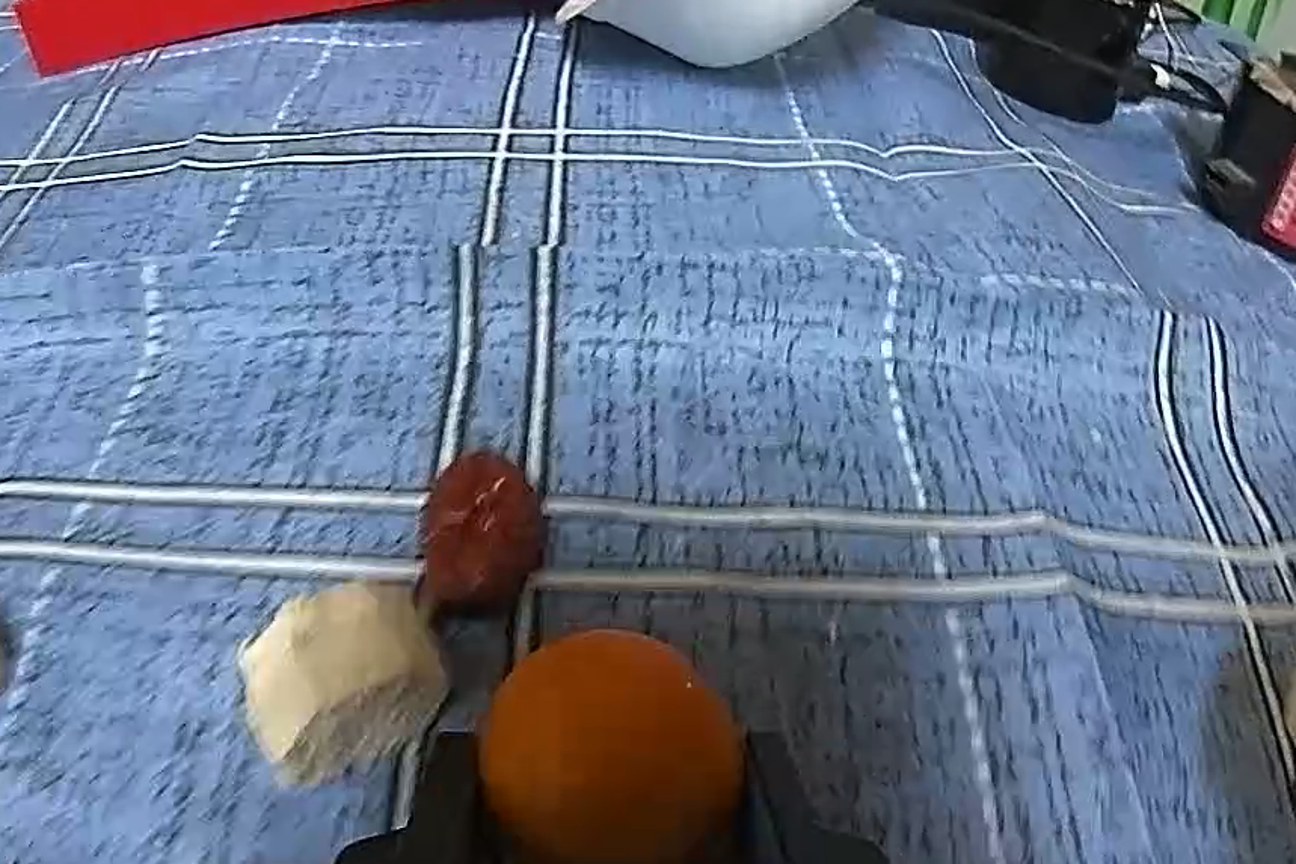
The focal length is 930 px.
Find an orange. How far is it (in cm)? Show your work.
Location: (613, 760)
Opposite edges: (513, 668), (695, 849)
Size in pixels = √((695 - 513)² + (849 - 668)²) = 257 px
Physical size ≈ 3.0 cm
Depth = focal length × physical size / size in pixels = 930 × 3.0 / 257 = 10.9 cm
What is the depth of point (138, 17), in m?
0.276
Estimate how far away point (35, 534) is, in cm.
15.2
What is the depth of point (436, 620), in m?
0.145
